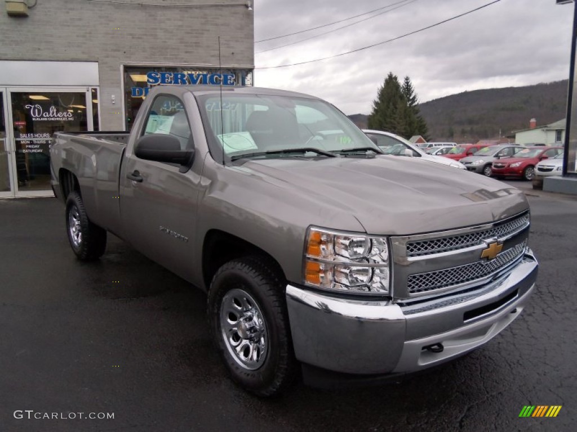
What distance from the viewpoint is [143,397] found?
289 cm

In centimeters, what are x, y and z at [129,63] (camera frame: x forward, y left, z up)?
(1123, 375, 361)

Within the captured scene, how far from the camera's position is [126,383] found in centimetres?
304

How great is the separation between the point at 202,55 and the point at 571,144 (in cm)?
1051

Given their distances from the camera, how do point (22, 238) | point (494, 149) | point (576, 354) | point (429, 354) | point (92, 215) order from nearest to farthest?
point (429, 354)
point (576, 354)
point (92, 215)
point (22, 238)
point (494, 149)

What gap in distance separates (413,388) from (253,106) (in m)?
2.45

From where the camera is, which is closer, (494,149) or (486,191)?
(486,191)

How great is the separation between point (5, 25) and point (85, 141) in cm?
764

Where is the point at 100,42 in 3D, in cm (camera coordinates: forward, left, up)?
(1107, 438, 405)

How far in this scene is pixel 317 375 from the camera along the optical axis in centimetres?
246

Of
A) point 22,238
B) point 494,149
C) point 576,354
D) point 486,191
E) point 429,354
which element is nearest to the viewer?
point 429,354

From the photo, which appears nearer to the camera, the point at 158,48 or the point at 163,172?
the point at 163,172

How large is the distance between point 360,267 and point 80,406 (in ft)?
6.10

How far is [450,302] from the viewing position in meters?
2.46

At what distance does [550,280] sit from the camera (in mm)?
5184

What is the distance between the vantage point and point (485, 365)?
3.33 m

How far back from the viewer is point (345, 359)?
2.31 m

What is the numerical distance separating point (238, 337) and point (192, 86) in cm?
219

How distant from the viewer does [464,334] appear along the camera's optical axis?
248cm

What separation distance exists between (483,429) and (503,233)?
112 centimetres

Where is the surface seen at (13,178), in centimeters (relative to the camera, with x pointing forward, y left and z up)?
(1103, 638, 88)

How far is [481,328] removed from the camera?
101 inches

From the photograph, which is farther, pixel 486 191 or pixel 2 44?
pixel 2 44
